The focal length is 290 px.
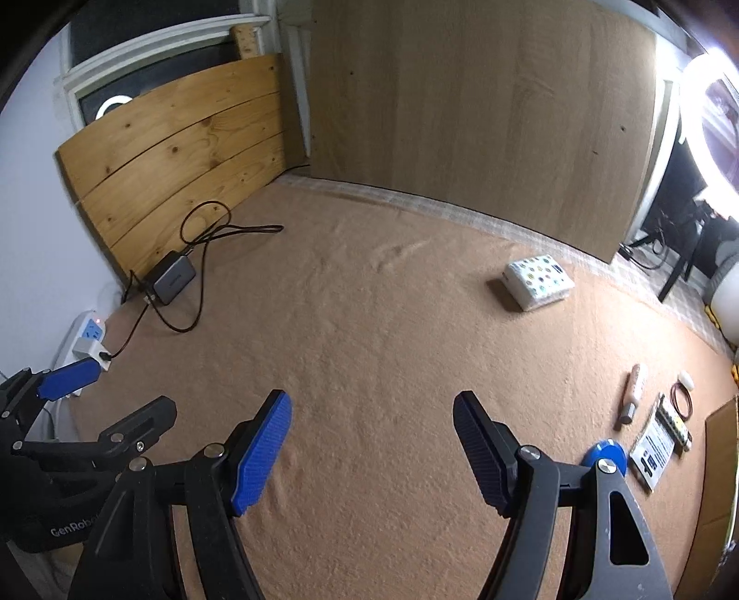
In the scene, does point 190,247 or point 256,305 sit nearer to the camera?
point 256,305

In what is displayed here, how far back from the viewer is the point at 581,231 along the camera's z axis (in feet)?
1.058

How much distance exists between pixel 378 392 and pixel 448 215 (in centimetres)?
29.3

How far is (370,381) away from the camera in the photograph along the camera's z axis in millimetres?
239

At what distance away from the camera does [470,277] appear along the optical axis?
12.11 inches

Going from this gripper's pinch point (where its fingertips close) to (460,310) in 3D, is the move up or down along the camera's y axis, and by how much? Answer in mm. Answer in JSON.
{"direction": "up", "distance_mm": 46}

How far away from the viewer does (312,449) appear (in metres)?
0.204

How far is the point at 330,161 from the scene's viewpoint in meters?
0.462

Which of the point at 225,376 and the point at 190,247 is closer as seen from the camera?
the point at 225,376

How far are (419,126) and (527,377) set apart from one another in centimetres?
37.5

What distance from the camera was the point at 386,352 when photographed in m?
0.255

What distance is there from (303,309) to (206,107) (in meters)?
0.385

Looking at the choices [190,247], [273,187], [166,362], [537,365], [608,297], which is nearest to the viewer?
[537,365]

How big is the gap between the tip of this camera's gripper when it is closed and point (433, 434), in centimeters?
10.5

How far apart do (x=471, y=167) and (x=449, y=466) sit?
38.8 cm

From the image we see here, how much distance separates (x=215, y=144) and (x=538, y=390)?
0.562 metres

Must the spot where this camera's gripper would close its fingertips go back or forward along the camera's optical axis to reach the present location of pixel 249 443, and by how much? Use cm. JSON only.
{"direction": "back", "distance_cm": 5.2}

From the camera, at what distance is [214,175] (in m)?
0.384

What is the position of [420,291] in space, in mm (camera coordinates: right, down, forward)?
(52, -30, 298)

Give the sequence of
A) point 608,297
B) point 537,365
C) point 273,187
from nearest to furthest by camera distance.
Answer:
1. point 537,365
2. point 608,297
3. point 273,187

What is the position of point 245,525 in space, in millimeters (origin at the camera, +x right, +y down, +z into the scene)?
(-97, 160, 161)

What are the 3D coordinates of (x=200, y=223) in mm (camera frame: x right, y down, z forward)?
(-289, -163, 399)

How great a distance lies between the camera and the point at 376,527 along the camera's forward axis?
0.538ft

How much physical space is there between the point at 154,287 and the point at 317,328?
22.8 cm

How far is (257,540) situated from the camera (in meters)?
0.155

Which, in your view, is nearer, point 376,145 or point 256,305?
point 256,305

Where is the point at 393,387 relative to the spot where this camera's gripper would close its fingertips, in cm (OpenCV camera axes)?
(1.8, 2.1, 10.5)
